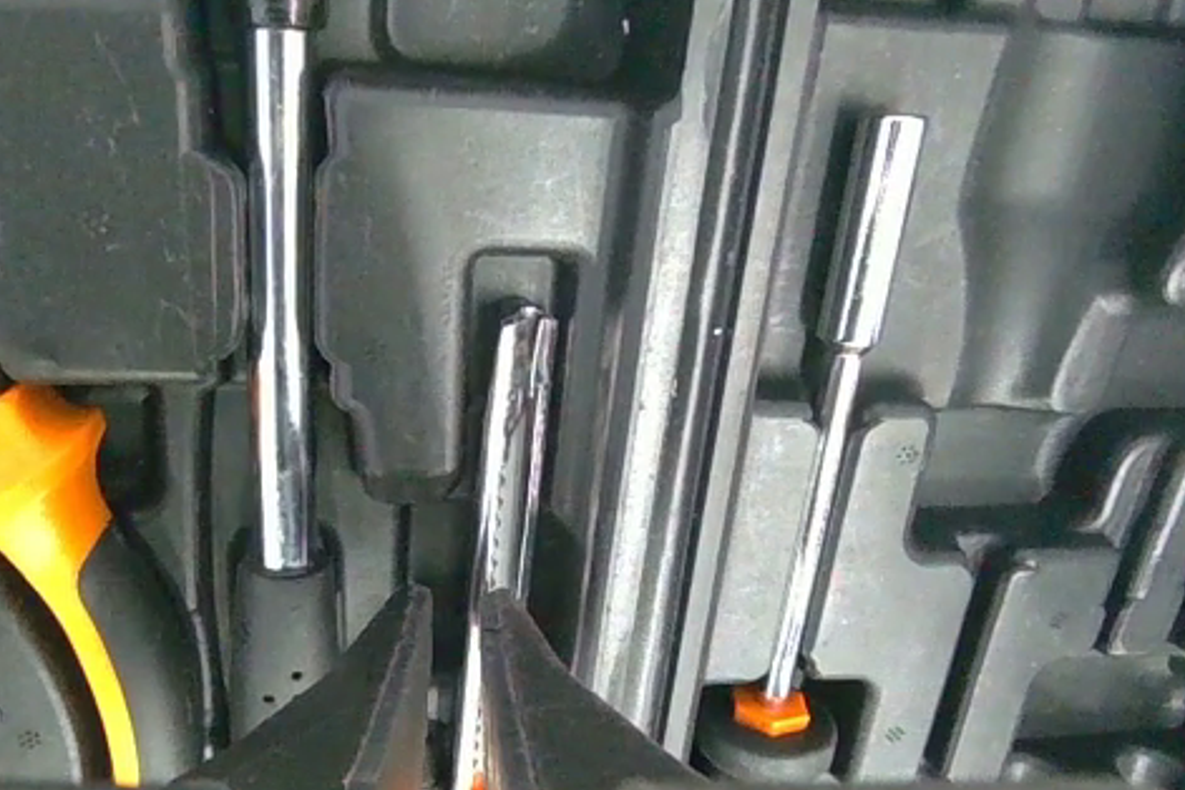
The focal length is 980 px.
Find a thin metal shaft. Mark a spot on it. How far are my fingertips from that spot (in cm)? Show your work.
Where the fingertips would meet: pixel (449, 605), depth: about 14.9 cm
Thin metal shaft: pixel (280, 54), depth: about 12.0 cm
Forward = object depth - fingertip depth = 12.0 - 14.9 = -2.9 cm
Right of the fingertips: about -2.0 cm
Down from the fingertips: about -7.1 cm
Distance = sqrt(forward^2 + right^2 + down^2) = sqrt((-2.9)^2 + (-2.0)^2 + (-7.1)^2) = 7.9 cm
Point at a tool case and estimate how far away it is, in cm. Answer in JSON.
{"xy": [610, 149], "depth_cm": 12.5}
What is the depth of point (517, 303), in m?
0.14
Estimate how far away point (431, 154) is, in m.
0.12
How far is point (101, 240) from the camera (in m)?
0.12
